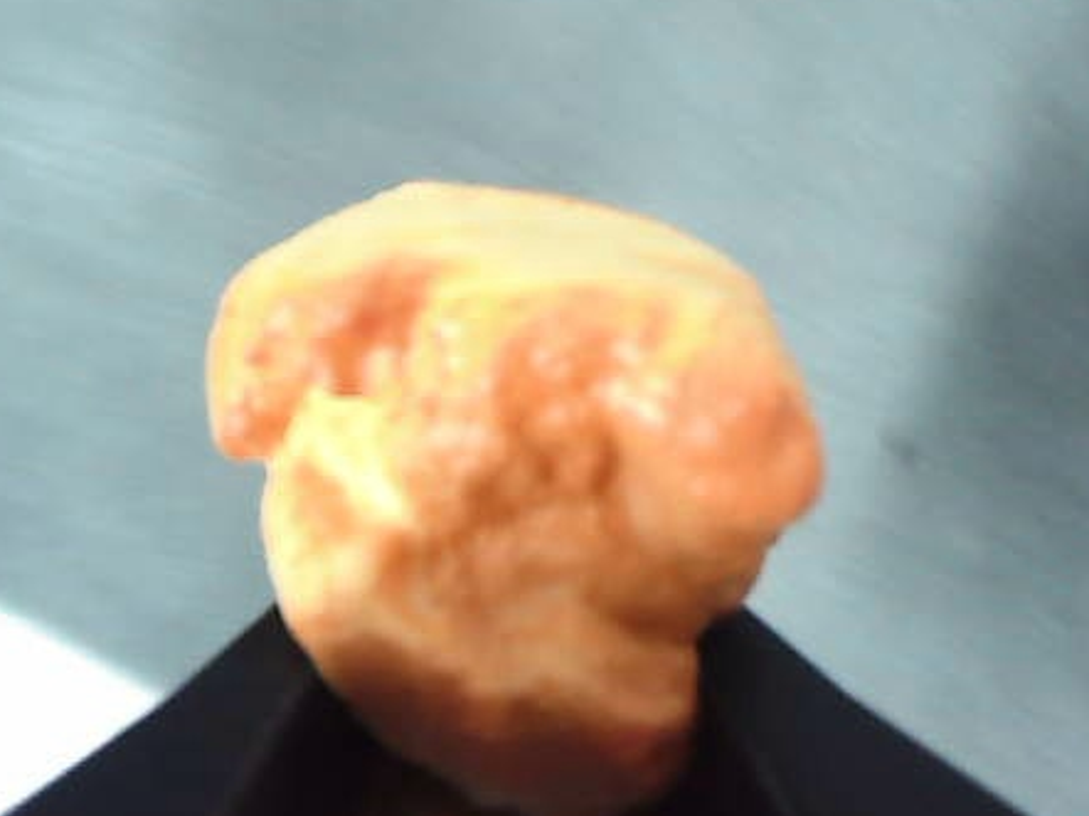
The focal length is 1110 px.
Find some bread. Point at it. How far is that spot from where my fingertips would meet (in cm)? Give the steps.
Where the fingertips would meet: at (509, 561), depth ≈ 12.3 cm
Bread: at (521, 408), depth ≈ 7.8 cm
Forward = object depth - fingertip depth = 7.8 - 12.3 = -4.5 cm
Right of the fingertips ≈ 0.0 cm
Down from the fingertips ≈ -2.2 cm
Straight-line distance = √(forward² + right² + down²) = √((-4.5)² + 0.0² + (-2.2)²) = 5.0 cm
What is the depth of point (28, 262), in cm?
38.9
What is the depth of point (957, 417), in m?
0.264
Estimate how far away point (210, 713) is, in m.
0.083
